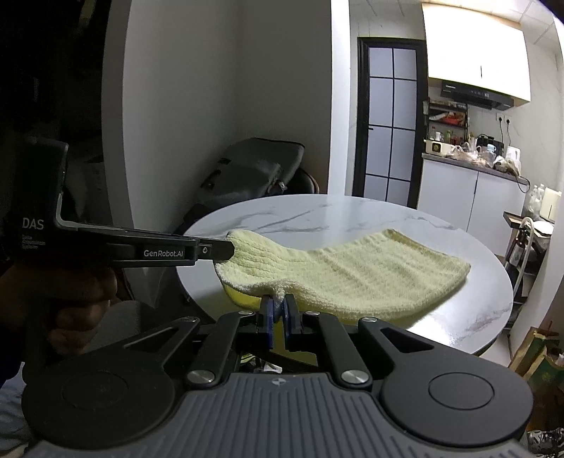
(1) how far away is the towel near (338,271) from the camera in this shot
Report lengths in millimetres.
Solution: 311 mm from the camera.
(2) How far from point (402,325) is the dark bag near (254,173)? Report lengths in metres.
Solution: I'd say 0.837 m.
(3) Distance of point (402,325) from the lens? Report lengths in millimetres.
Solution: Looks like 223 mm.
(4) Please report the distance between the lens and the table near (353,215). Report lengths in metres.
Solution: About 0.544 m.
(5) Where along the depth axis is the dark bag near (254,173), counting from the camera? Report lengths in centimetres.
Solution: Estimated at 96.0 cm.
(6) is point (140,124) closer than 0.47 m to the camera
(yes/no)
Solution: No
